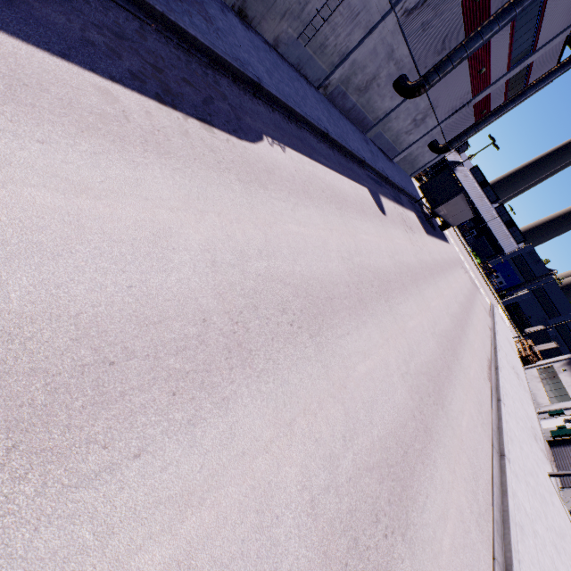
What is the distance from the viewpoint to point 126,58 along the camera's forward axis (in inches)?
212

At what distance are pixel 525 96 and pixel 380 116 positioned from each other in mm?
15057

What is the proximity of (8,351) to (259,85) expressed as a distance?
1043 centimetres

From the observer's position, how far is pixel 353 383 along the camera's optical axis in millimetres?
6016

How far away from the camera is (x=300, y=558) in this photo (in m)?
3.44

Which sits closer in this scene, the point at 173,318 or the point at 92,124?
the point at 173,318

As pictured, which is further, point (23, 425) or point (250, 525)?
point (250, 525)

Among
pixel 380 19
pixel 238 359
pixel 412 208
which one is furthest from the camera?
pixel 412 208

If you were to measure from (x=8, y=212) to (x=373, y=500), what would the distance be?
6.41 m

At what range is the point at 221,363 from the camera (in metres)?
3.88

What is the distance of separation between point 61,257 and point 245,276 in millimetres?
2633

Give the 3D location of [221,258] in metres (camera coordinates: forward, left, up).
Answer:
(4.82, 1.08, 0.46)

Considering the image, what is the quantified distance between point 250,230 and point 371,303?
4.74 metres

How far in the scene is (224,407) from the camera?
362cm

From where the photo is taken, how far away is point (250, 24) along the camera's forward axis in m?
12.3

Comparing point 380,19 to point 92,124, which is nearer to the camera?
point 92,124

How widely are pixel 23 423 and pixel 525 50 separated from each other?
3513 centimetres

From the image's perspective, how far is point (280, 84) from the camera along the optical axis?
11.5 meters

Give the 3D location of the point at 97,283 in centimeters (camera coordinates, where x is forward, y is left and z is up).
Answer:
(318, 209, 2)

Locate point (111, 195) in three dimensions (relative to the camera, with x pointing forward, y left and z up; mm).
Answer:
(3820, 2322, 1200)

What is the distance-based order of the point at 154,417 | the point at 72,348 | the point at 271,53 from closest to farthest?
the point at 72,348 → the point at 154,417 → the point at 271,53

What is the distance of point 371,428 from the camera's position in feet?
18.8

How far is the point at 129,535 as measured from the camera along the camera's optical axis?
8.00 ft
